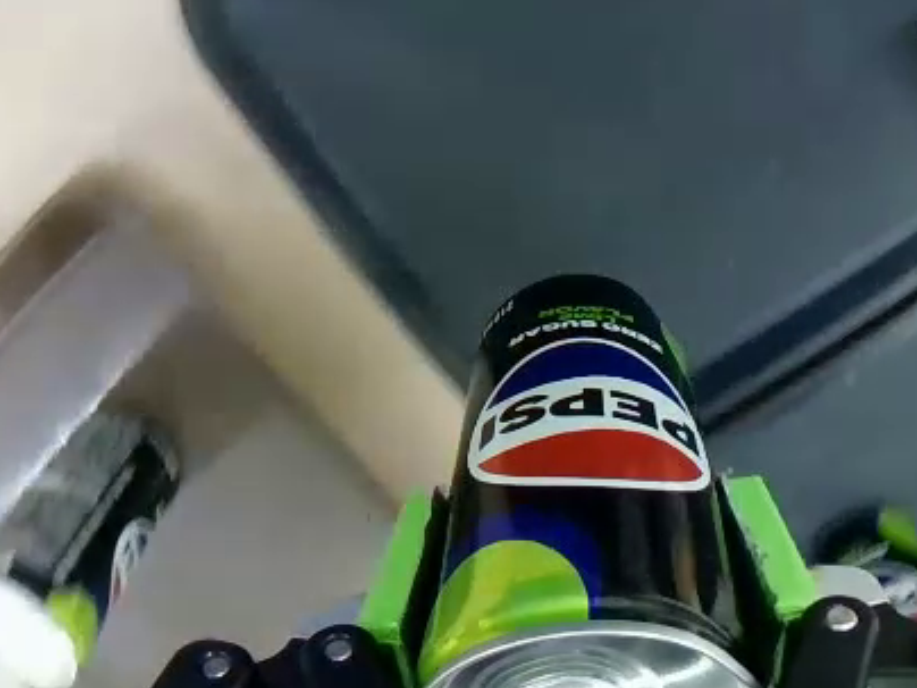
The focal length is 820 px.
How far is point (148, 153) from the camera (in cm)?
27.2
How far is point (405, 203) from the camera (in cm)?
28.3
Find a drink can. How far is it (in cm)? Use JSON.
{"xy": [586, 523], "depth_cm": 10.9}
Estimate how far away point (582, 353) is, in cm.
15.2
